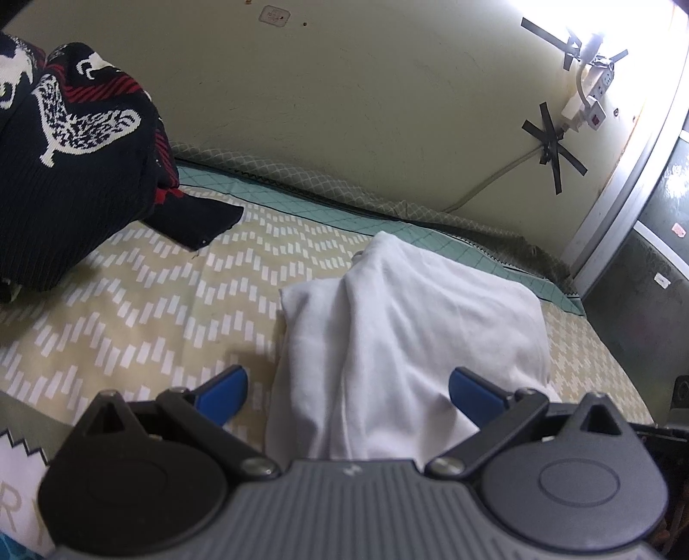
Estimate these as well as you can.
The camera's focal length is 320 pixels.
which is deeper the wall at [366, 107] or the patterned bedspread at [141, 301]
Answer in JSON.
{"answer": "wall"}
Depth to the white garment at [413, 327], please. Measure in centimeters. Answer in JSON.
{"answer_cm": 15.0}
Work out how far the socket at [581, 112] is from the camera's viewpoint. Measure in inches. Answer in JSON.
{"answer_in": 14.8}
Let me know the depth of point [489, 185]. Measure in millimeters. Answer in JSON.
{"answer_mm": 495}
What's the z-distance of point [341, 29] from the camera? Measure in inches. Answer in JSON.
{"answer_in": 11.6}
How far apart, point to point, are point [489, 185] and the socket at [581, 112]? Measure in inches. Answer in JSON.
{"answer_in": 9.1}
